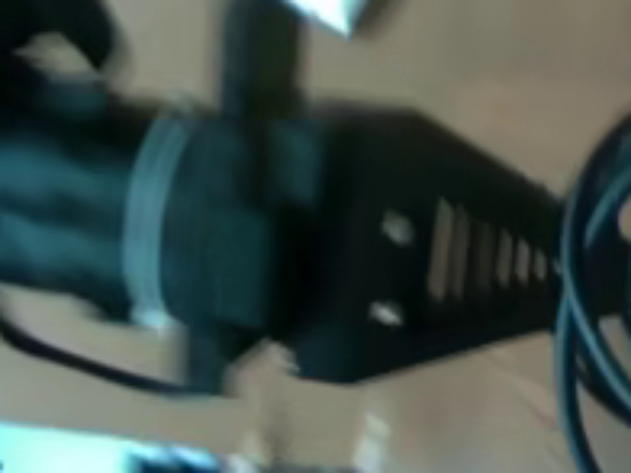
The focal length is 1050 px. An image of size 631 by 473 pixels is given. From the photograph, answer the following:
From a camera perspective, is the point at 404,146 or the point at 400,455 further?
the point at 400,455

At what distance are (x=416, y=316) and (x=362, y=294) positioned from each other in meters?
0.016

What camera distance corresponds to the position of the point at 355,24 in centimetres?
25.3

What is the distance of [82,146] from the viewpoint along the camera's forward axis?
0.886 ft

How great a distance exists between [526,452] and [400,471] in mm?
337

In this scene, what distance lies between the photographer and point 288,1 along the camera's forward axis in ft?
0.840

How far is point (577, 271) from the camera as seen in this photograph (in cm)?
25.1

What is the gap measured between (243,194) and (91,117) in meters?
0.056

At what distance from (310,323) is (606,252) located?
2.96 inches

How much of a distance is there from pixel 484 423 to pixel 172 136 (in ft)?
1.408

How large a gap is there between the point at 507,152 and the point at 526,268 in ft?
1.481

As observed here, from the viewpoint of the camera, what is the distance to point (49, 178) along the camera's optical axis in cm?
26.9

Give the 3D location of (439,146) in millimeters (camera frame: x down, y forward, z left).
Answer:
(-23, 263, -32)

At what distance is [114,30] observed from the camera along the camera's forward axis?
29.1 cm

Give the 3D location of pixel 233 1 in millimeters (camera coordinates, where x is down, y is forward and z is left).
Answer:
(-56, 258, 18)

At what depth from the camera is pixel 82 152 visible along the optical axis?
269 millimetres

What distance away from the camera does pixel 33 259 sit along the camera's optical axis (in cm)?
27.6

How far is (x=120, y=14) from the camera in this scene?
35.20 inches

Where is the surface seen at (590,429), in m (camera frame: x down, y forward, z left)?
(0.090, 0.472, -0.128)
